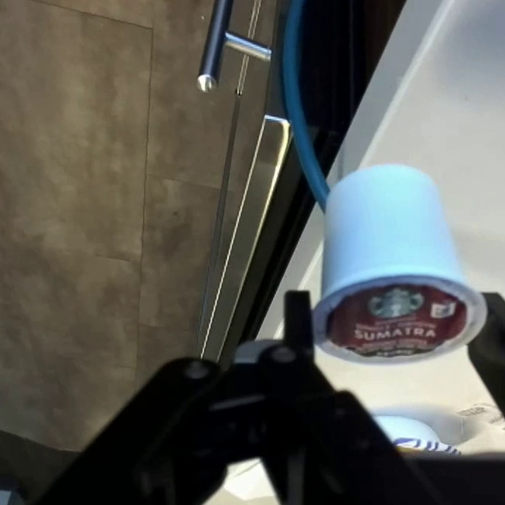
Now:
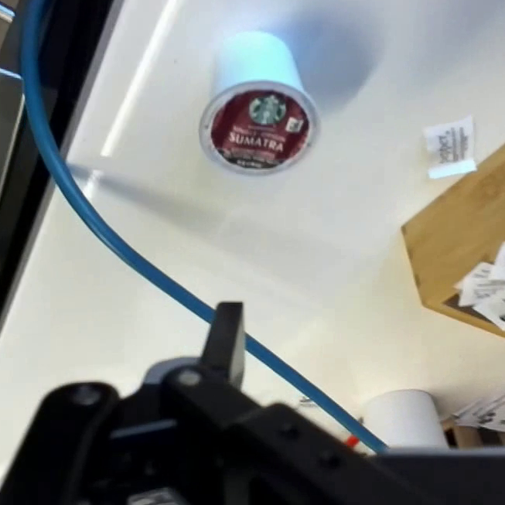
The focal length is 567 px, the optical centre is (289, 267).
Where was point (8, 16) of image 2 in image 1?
[263, 54]
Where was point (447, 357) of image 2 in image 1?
out of view
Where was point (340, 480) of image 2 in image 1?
on the gripper
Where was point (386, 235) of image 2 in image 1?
out of view
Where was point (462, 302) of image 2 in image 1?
out of view
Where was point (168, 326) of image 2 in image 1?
hidden
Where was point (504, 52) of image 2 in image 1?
out of view
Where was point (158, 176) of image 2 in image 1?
hidden
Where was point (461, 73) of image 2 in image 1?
out of view
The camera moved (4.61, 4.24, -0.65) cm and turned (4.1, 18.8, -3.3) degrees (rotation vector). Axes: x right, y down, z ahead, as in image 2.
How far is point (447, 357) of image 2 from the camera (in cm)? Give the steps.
Same point in image 1: out of view, so can't triangulate
Depth by eye ≈ 52.1 cm
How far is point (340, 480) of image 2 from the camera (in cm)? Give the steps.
Same point in image 1: it moves with the camera, so can't triangulate
Depth by eye ≈ 8.1 cm
